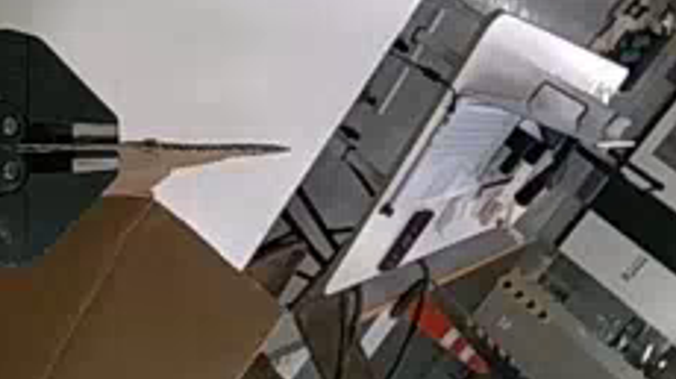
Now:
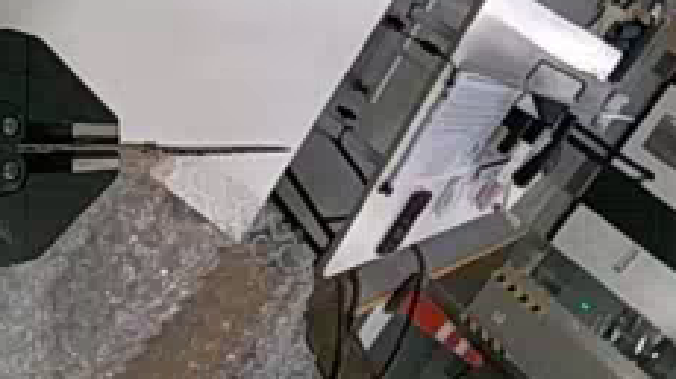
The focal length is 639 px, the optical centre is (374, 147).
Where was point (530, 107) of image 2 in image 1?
[532, 128]
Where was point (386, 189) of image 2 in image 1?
[387, 210]
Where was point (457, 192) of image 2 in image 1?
[458, 210]
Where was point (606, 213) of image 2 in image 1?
[615, 220]
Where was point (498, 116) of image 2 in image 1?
[500, 137]
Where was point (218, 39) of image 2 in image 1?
[218, 97]
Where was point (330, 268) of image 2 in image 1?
[332, 285]
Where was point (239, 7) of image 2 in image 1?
[238, 67]
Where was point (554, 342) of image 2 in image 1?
[559, 349]
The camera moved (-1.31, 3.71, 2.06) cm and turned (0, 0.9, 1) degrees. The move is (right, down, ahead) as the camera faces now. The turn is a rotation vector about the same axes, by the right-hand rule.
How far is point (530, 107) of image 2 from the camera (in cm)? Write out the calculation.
In image 1: (532, 128)
Lens distortion: small
Without the rotation = (532, 128) rotated by (0, -0.9, -1) degrees = (521, 125)
Disparity in y = 125 - 107 = 18 px
Pixels from centre = 125 - 147 = -22 px
Depth = (focal length * move down - pixels from centre * move ahead) / disparity = (639 * 3.71 - (-22) * 2.06) / 18 = (2370.69 - (-45.32)) / 18 = 2416.01 / 18 = 134.2 cm
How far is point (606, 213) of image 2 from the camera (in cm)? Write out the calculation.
In image 1: (615, 220)
Lens distortion: small
Without the rotation = (615, 220) rotated by (0, -0.9, -1) degrees = (605, 215)
Disparity in y = 215 - 213 = 2 px, too small to triangulate
Estimated depth ~ 926.0 cm
